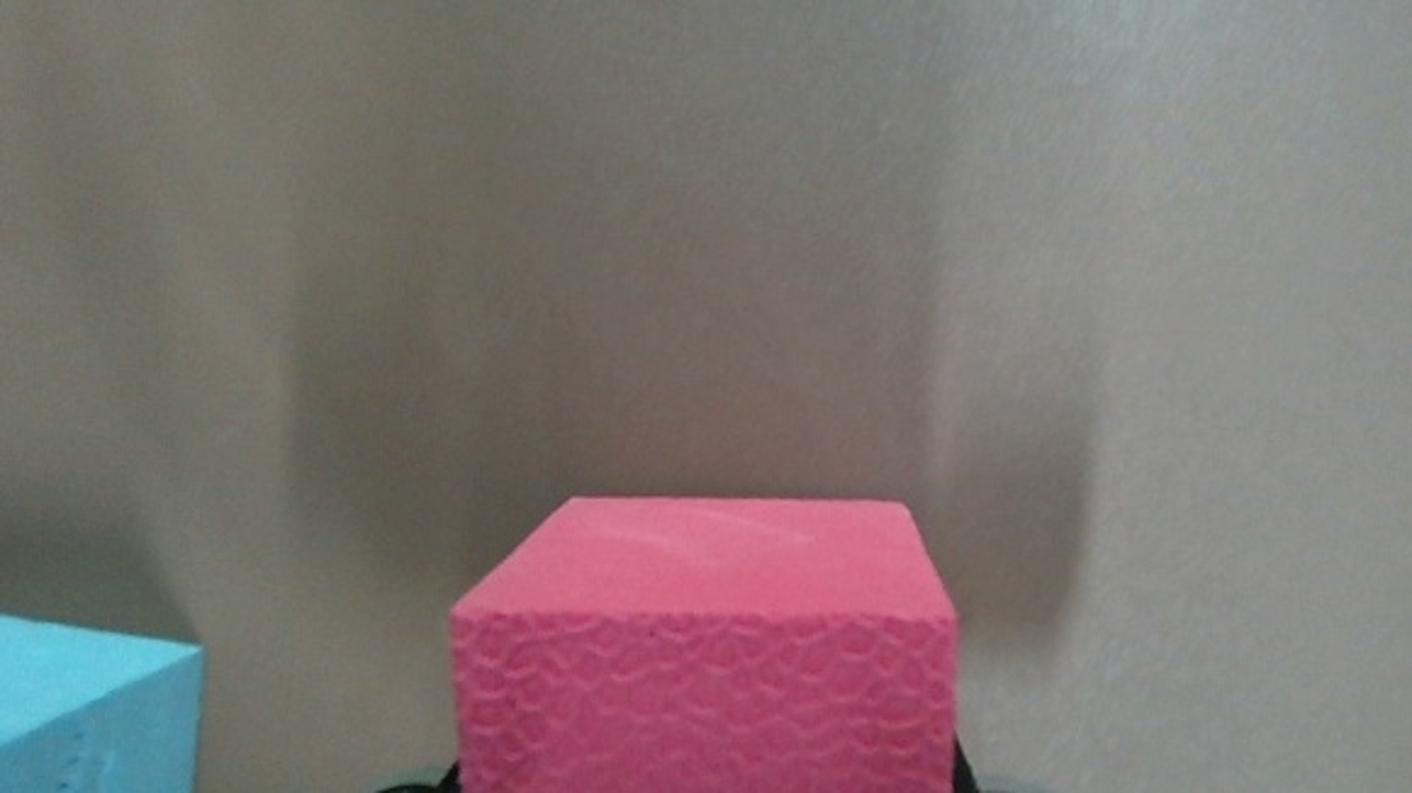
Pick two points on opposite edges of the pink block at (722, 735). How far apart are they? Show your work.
Actual size ~ 5.4 cm
Opposite edges: (461, 735), (953, 735)
Apparent size = 953 - 461 = 492 px
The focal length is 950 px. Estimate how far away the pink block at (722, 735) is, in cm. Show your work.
Depth = focal length * actual size / apparent size = 950 * 5.4 / 492 = 10.4 cm
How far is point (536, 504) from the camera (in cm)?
17.3
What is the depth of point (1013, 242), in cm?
16.2
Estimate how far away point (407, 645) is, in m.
0.177
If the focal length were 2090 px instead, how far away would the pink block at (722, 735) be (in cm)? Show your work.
Depth = focal length * actual size / apparent size = 2090 * 5.4 / 492 = 22.9 cm
